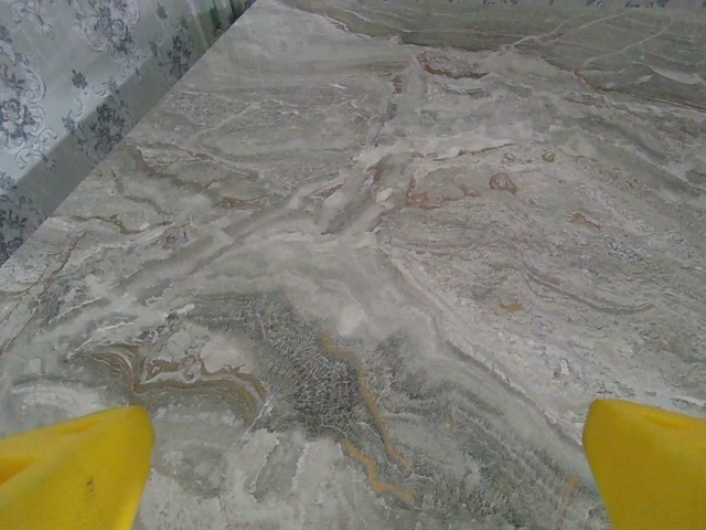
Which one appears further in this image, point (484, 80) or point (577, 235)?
point (484, 80)

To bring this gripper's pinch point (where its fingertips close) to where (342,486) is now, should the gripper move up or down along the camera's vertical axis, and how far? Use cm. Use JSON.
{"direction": "down", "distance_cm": 3.7}

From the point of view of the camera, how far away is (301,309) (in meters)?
0.18

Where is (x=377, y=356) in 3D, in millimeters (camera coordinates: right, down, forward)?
(7, 35, 168)

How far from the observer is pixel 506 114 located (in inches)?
10.16

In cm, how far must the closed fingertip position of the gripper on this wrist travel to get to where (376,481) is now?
5.9

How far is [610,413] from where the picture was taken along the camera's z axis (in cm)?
8.4

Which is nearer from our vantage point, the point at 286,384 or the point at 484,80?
the point at 286,384

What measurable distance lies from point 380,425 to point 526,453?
0.05 meters

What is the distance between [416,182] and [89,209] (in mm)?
178

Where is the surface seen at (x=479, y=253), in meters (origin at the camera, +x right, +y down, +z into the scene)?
(0.054, -0.006, 0.195)

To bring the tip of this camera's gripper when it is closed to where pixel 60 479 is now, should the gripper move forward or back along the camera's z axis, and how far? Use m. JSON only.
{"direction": "back", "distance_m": 0.026}

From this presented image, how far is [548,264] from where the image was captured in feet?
0.61

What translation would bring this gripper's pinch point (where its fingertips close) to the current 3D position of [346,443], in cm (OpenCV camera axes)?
(-0.5, 2.6, 5.5)

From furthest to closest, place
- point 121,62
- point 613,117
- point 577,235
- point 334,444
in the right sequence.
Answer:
point 121,62, point 613,117, point 577,235, point 334,444

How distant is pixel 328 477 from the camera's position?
142 mm

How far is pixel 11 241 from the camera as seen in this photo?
0.919 feet

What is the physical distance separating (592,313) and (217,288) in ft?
0.52

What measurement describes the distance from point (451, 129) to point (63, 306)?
22.1 cm

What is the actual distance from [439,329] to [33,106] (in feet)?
0.97

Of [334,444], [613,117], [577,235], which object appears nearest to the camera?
[334,444]

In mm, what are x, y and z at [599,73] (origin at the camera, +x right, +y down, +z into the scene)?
(157, -125, 279)

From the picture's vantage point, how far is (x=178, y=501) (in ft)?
0.46

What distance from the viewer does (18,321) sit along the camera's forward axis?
192 mm

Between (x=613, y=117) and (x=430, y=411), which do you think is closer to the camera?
(x=430, y=411)

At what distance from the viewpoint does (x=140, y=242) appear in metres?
0.22

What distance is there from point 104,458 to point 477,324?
0.438 ft
